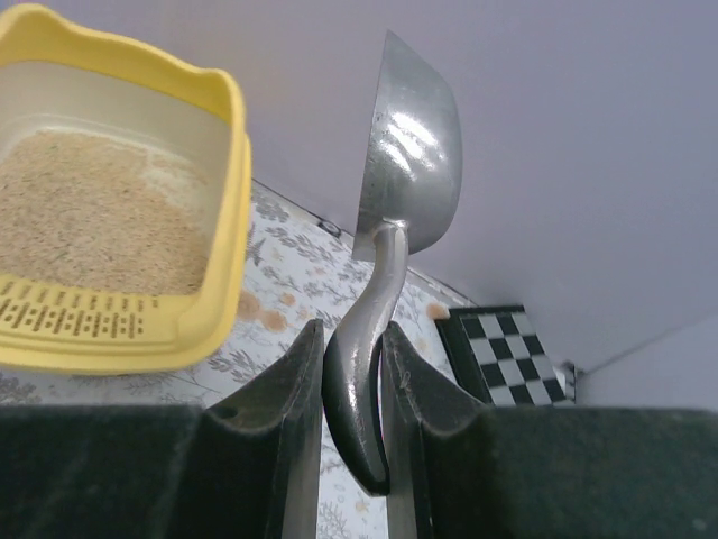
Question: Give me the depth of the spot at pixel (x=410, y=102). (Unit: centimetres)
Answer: 16.9 cm

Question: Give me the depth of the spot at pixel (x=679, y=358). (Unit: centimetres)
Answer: 61.5 cm

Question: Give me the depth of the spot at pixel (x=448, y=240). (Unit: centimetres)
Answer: 66.2 cm

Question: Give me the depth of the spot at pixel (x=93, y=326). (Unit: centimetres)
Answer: 35.3 cm

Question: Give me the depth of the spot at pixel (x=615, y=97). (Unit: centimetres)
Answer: 46.0 cm

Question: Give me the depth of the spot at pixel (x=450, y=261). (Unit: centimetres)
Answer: 68.7 cm

